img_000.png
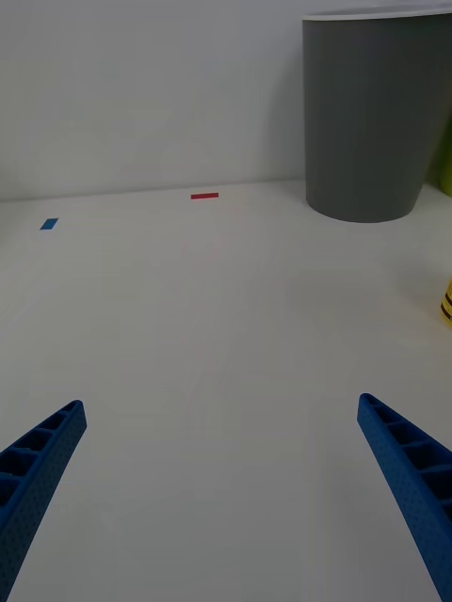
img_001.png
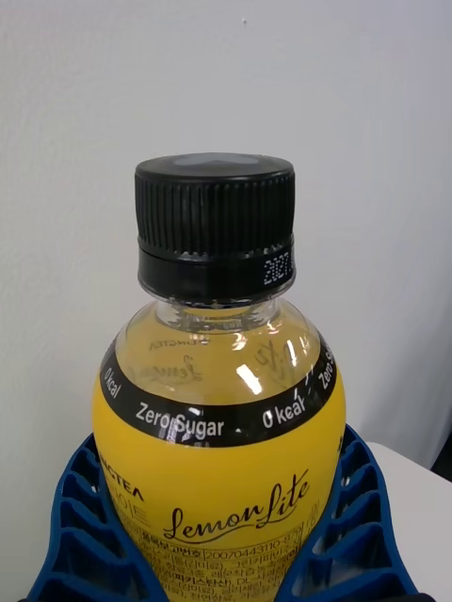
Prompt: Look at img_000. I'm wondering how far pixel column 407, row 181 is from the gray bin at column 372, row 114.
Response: Pixel column 407, row 181 lies at a distance from the gray bin at column 372, row 114 of about 4.2 inches.

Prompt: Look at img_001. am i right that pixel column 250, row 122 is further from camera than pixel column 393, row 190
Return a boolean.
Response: false

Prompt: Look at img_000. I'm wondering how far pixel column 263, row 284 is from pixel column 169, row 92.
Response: distance from pixel column 169, row 92 to pixel column 263, row 284 is roughly 14.1 inches

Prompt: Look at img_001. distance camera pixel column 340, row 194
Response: The scene depth at pixel column 340, row 194 is 13.0 inches.

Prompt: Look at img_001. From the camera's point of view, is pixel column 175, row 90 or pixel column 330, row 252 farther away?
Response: Seen from the camera, of pixel column 330, row 252 and pixel column 175, row 90 the further one is pixel column 330, row 252.

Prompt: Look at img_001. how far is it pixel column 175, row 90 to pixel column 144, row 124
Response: The 3D distance between pixel column 175, row 90 and pixel column 144, row 124 comes to 1.0 inches.

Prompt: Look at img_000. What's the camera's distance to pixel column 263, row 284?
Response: Along the camera's viewing axis, pixel column 263, row 284 is 16.1 inches out.

